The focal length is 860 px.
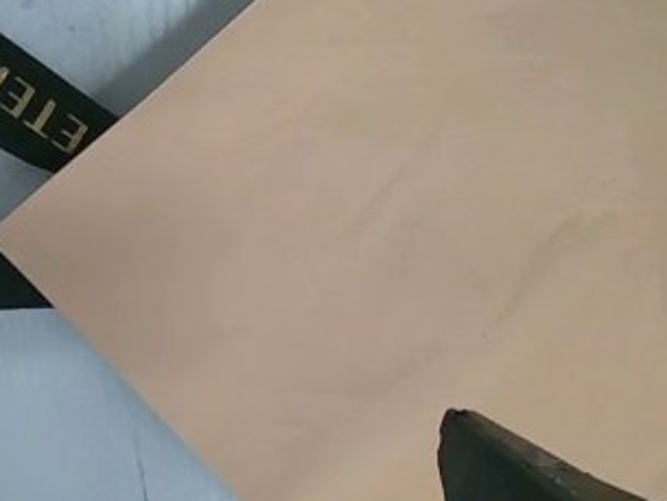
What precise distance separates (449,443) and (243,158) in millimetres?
128

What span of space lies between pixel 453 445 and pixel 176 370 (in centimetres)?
14.2

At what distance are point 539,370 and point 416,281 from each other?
0.069 m

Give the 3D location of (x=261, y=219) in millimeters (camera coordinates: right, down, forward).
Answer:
(-22, -9, 260)

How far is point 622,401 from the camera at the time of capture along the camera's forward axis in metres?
0.351

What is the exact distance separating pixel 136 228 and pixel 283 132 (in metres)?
0.051

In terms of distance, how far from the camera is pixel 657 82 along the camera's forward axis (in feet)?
0.993

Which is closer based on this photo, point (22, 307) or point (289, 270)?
point (22, 307)

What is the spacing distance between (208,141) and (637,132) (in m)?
0.149

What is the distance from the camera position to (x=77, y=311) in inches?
9.57

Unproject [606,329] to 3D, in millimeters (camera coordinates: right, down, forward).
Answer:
(100, 30, 334)

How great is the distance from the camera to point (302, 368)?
11.22 inches

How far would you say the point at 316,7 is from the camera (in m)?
0.246

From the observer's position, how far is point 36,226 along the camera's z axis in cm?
22.8

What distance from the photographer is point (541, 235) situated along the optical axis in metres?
0.305

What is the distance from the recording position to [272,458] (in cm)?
29.2

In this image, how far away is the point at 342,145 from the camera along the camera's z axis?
26.4cm

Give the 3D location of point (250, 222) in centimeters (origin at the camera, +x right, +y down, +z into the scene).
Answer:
(-2.5, -0.8, 25.9)

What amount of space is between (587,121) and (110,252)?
0.526 feet

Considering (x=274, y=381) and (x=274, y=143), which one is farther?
(x=274, y=381)

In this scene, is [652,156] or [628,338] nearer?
[652,156]

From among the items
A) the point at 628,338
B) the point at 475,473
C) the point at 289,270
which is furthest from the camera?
the point at 628,338

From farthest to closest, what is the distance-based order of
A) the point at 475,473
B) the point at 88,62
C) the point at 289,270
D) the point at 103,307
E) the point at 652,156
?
the point at 652,156 > the point at 289,270 > the point at 103,307 > the point at 88,62 > the point at 475,473
